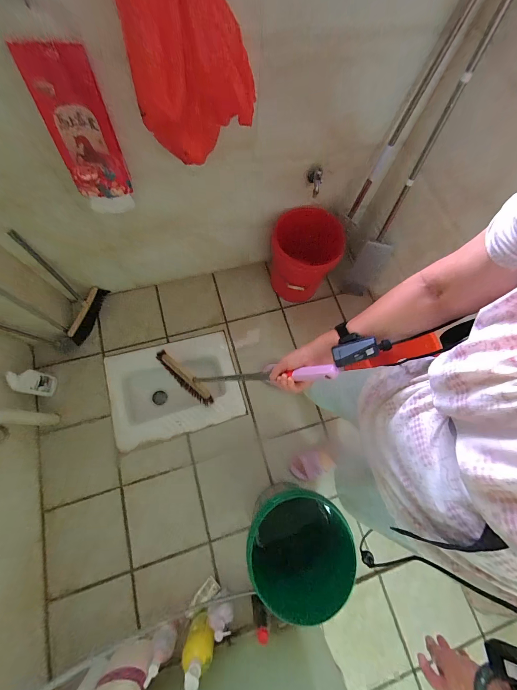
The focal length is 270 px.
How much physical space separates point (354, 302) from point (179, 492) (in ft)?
4.149

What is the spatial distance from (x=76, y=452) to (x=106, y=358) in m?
0.423

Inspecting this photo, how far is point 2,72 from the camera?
613mm

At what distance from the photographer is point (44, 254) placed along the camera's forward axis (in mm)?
1058

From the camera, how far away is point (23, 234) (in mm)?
965

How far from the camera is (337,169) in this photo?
1145mm

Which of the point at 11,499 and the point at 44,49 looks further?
the point at 11,499

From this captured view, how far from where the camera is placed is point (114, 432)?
49.88 inches

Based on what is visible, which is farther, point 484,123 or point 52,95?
point 484,123

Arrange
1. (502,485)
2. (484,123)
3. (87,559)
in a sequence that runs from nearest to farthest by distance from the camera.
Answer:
(502,485) < (484,123) < (87,559)

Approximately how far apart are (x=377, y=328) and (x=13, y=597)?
56.02 inches

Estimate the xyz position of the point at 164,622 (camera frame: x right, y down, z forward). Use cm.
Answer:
(-33.8, 99.3, 95.5)

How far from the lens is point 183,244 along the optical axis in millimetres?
1270

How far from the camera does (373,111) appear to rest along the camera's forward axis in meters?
0.974

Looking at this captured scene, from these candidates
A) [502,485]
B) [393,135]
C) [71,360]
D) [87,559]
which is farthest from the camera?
[71,360]

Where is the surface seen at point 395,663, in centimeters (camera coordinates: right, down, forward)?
(50.3, 116.6, 97.7)

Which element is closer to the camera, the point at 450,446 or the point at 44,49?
the point at 450,446

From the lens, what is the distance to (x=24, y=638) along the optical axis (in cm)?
85.0

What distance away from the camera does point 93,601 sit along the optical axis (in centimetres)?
96.2

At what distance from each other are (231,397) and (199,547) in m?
0.610

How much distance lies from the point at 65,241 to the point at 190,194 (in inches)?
20.82

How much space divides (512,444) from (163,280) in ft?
4.765

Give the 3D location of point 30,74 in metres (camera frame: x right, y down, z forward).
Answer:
(-0.492, -0.583, 0.576)
